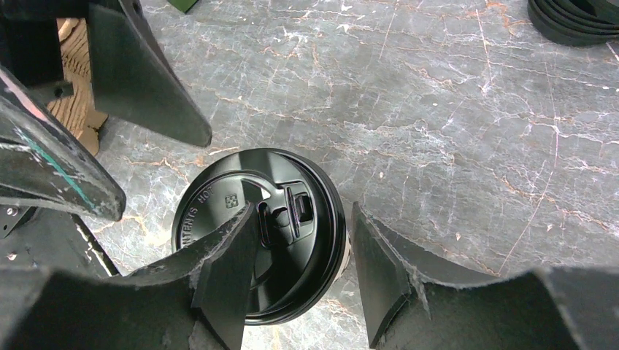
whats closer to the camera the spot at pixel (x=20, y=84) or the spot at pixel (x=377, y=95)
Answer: spot at pixel (x=20, y=84)
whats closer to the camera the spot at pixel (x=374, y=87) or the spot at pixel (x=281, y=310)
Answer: spot at pixel (x=281, y=310)
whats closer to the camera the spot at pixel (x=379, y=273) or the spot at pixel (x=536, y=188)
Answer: spot at pixel (x=379, y=273)
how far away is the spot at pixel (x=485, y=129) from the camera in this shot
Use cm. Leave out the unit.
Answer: 24.4
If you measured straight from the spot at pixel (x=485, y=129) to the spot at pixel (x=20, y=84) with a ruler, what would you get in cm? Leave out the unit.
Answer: 27.3
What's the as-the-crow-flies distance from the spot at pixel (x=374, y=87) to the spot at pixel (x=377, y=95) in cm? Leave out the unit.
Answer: 0.9
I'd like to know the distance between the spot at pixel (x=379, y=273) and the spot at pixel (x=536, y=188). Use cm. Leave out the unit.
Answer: 19.1
